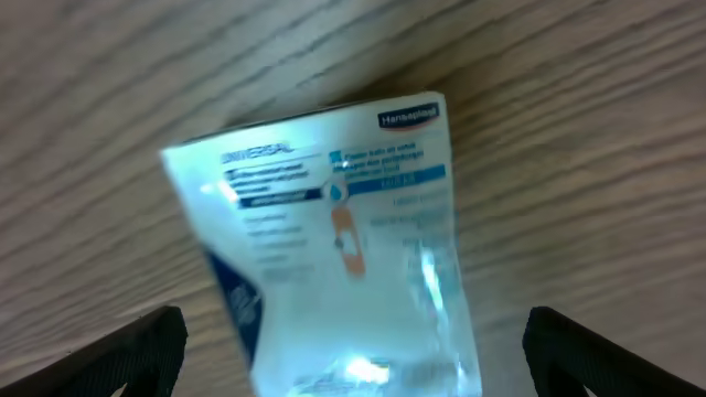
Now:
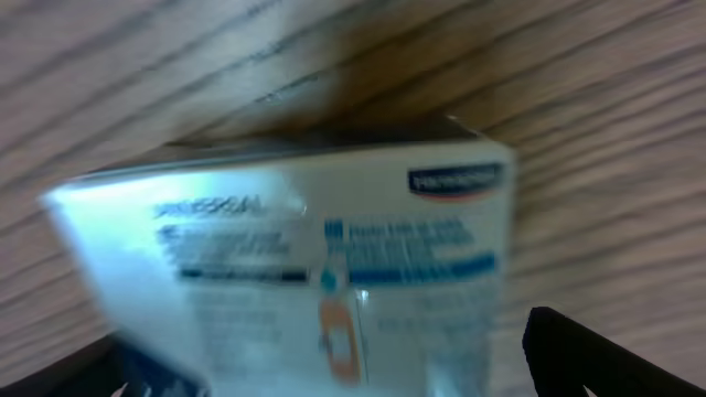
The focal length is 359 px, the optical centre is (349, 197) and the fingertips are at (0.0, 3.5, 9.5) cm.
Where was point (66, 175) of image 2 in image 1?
[164, 145]
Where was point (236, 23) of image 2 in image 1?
[283, 32]
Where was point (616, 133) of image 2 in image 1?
[561, 101]
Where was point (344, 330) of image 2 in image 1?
[349, 228]
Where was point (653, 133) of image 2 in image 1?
[591, 100]
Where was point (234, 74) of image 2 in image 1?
[281, 67]
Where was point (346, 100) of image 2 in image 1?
[356, 84]
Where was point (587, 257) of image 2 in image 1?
[552, 202]
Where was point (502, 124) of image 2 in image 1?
[476, 97]
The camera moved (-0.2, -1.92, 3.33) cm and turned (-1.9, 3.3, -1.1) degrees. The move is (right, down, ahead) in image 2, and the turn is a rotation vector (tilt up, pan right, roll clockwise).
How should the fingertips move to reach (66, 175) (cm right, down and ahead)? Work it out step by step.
Match in image 1: (164, 145)
Lens distortion: small
Corrected for the turn = (164, 145) rotated by (1.9, -3.3, 1.1) degrees = (137, 127)
Shift in x = 137 - 66 = 71 px
Pixels from centre = 137 - 349 = -212 px
Depth = (focal length * move right - pixels from centre * move ahead) / shift = (359 * (-0.2) - (-212) * 3.33) / 71 = (-71.8 - (-705.96)) / 71 = 634.16 / 71 = 8.9 cm
Right of the camera = (x - centre x) * depth / focal length = (66 - 349) * 8.9 / 359 = -7.0 cm
Down from the camera = (y - centre y) * depth / focal length = (175 - 197) * 8.9 / 359 = -0.5 cm
Offset = (right, down, depth) - fingertips = (-7.0, -0.5, 8.9) - (0.0, 3.5, 9.5) = (-7.0, -4.0, -0.6) cm
Would the fingertips close on that exact spot? no
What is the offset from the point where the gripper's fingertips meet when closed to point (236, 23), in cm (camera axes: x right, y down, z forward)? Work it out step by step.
Match in image 1: (283, 32)
Lens distortion: small
Corrected for the turn = (283, 32) rotated by (1.9, -3.3, 1.1) degrees = (264, 14)
Shift in x = 264 - 236 = 28 px
Pixels from centre = 264 - 349 = -85 px
Depth = (focal length * move right - pixels from centre * move ahead) / shift = (359 * (-0.2) - (-85) * 3.33) / 28 = (-71.8 - (-283.05)) / 28 = 211.25 / 28 = 7.5 cm
Right of the camera = (x - centre x) * depth / focal length = (236 - 349) * 7.5 / 359 = -2.4 cm
Down from the camera = (y - centre y) * depth / focal length = (23 - 197) * 7.5 / 359 = -3.6 cm
Offset = (right, down, depth) - fingertips = (-2.4, -3.6, 7.5) - (0.0, 3.5, 9.5) = (-2.4, -7.1, -2.0) cm
Would the fingertips close on that exact spot? no
